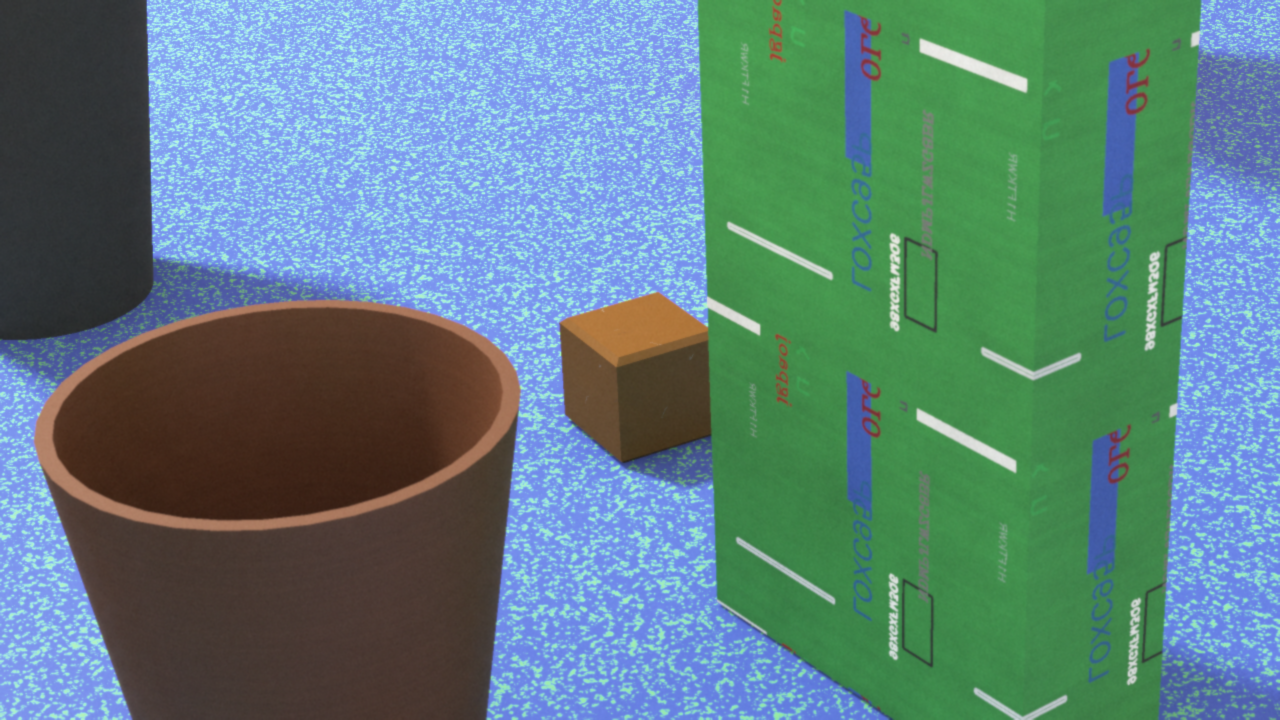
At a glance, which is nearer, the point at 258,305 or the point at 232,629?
the point at 232,629

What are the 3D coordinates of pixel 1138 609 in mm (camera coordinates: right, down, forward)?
(87, 43, 455)

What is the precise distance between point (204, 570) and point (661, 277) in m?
0.26

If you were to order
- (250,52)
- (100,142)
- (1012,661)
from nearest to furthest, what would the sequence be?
(1012,661)
(100,142)
(250,52)

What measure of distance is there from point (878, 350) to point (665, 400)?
124 millimetres

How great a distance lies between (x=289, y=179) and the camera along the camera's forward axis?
28.22 inches

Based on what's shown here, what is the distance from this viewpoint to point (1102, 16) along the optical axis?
1.298ft

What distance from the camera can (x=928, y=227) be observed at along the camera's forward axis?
0.43m

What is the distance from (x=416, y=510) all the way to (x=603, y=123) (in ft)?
1.15

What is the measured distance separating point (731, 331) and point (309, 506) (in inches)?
3.30

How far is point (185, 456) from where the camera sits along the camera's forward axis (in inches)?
18.34

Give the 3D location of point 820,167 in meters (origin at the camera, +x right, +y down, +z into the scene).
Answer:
(0.031, -0.033, 0.444)

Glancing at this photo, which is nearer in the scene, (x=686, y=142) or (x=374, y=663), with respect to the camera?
(x=374, y=663)

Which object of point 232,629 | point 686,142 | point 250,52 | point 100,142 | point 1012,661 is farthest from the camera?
point 250,52

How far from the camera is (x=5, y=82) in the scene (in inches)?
23.51

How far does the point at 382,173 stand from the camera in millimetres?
718

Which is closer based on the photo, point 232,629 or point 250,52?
point 232,629

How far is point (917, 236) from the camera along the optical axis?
0.43 meters

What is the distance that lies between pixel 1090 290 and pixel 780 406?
0.08 meters

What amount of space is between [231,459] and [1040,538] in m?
0.15

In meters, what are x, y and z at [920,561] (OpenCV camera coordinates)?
(0.049, 0.035, 0.456)

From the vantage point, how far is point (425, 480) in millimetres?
409

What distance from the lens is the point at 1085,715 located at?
45.6 centimetres
